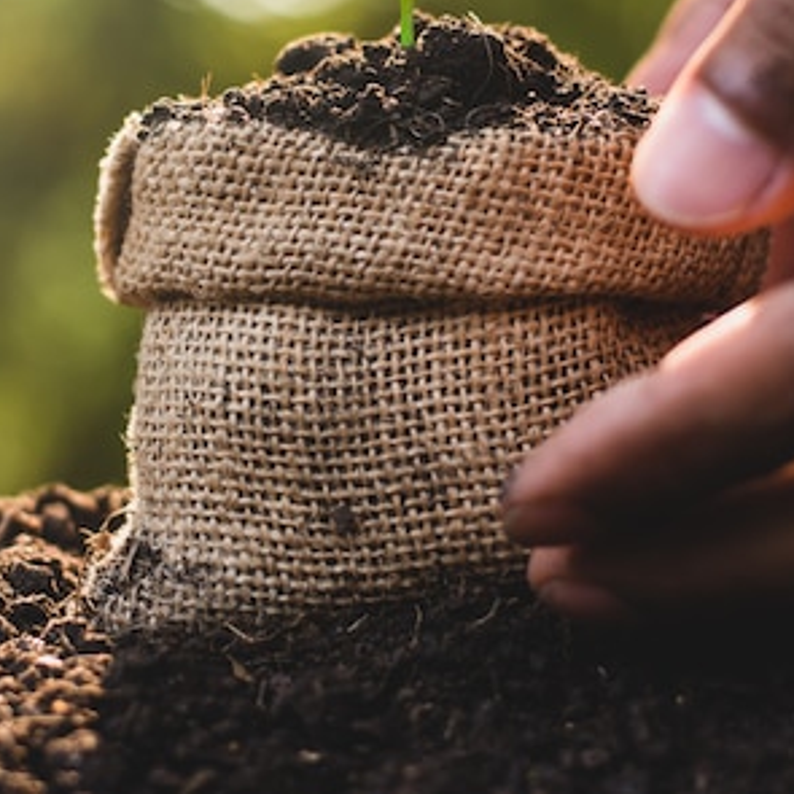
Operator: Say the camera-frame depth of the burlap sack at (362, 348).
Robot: 0.311 meters
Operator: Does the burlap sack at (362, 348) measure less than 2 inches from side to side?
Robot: No
